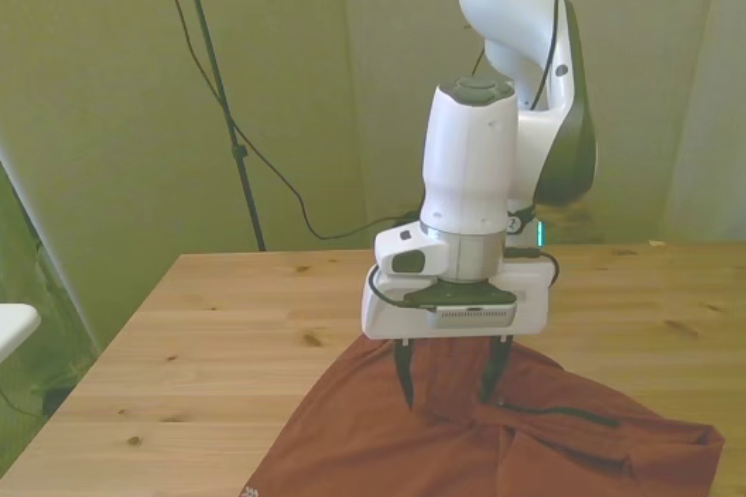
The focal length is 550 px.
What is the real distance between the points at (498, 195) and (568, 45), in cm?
22.6
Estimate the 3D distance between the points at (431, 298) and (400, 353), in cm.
7.5
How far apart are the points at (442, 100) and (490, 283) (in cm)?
18.8
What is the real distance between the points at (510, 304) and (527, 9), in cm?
33.4
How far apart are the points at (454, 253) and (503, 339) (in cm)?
14.0
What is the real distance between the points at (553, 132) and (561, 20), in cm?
15.6
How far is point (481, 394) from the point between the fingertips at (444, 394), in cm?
4.3
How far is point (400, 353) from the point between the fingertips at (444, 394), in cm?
8.7
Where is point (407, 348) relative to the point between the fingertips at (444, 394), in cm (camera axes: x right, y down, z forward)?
-4.2, -6.0, -5.0
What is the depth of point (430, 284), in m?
0.557
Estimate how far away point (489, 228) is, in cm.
51.8
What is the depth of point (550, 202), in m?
0.583
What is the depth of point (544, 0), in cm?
61.7
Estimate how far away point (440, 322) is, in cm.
58.1
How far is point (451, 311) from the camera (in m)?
0.577
